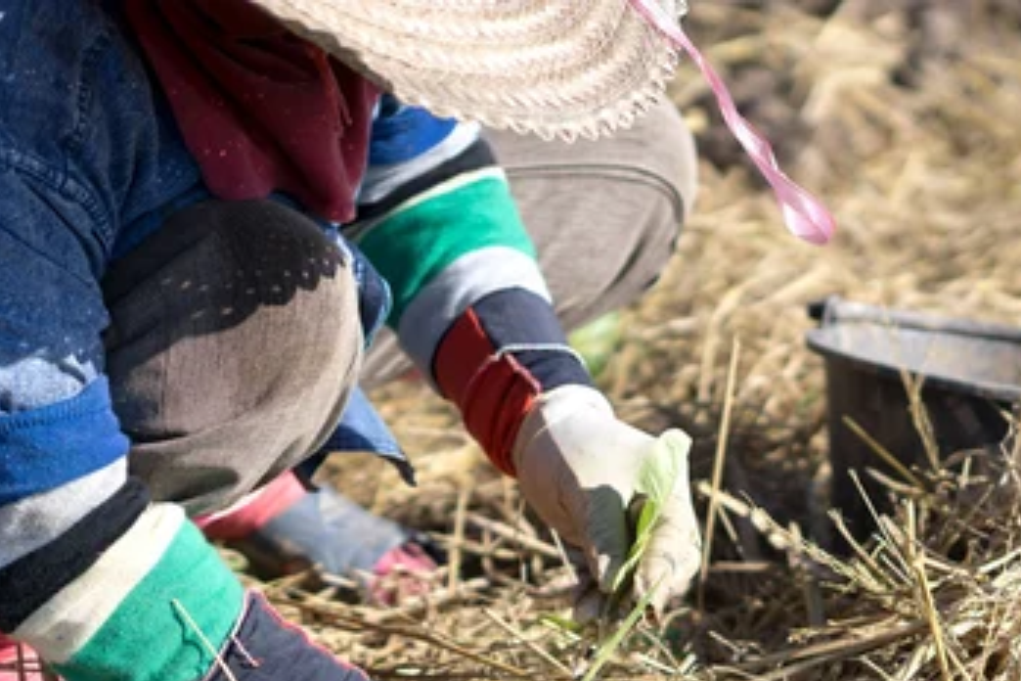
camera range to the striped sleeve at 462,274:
6 feet
